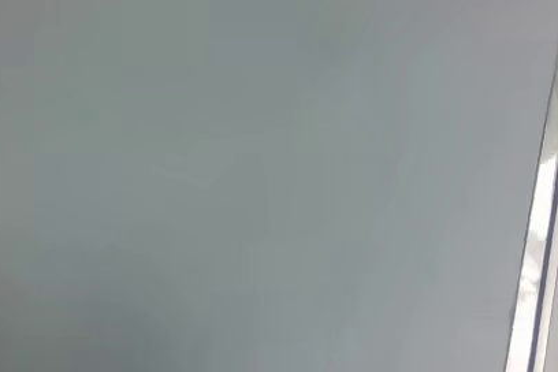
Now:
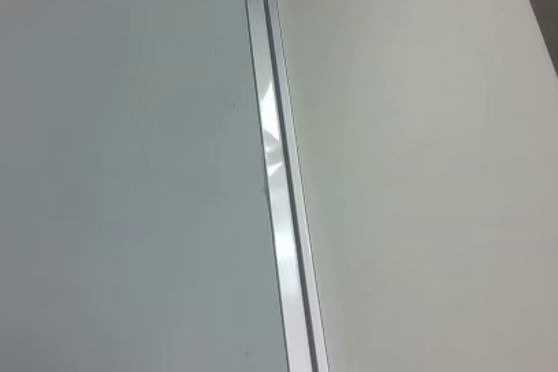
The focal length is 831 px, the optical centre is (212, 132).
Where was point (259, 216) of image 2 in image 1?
[496, 341]
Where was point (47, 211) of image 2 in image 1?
[299, 265]
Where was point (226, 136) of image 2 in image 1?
[486, 250]
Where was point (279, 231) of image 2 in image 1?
[512, 363]
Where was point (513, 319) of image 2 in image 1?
out of view
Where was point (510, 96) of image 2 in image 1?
out of view
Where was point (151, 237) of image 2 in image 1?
[385, 323]
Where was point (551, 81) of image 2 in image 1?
out of view
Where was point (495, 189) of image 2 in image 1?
out of view
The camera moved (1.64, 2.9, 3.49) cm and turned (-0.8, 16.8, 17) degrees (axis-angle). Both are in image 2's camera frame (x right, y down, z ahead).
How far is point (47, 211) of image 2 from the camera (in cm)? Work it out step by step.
Match in image 1: (299, 265)
Lens distortion: small
With the camera's turn undone = (299, 265) rotated by (0.8, -16.8, -17) degrees = (91, 259)
Disparity in y = 259 - 211 = 48 px
Pixels from centre = 259 - 132 = 127 px
Depth = (focal length * move down - pixels from centre * move ahead) / disparity = (831 * 2.9 - 127 * 3.49) / 48 = (2409.9 - 443.23) / 48 = 1966.67 / 48 = 41.0 cm
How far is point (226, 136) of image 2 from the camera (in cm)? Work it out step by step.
Match in image 1: (486, 250)
Lens distortion: small
With the camera's turn undone = (486, 250) rotated by (0.8, -16.8, -17) degrees = (255, 187)
Disparity in y = 187 - 136 = 51 px
Pixels from centre = 187 - 132 = 55 px
Depth = (focal length * move down - pixels from centre * move ahead) / disparity = (831 * 2.9 - 55 * 3.49) / 51 = (2409.9 - 191.95) / 51 = 2217.95 / 51 = 43.5 cm
